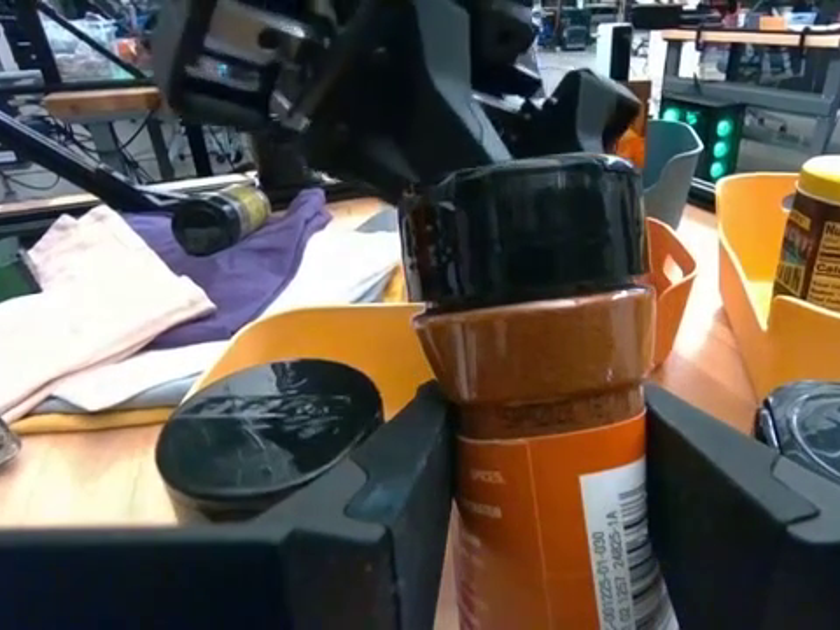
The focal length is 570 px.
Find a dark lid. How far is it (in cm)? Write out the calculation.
Pixel: (522, 233)
Opposite edges: (404, 245), (643, 215)
Span in the image = √((643 − 404)² + (245 − 215)²) = 241 px
Actual span ≈ 3.9 cm
Depth = focal length × actual span ÷ span in the image = 570 × 3.9 ÷ 241 = 9.2 cm
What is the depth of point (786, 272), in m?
0.294
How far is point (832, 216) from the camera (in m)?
0.262
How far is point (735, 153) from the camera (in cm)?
353.0
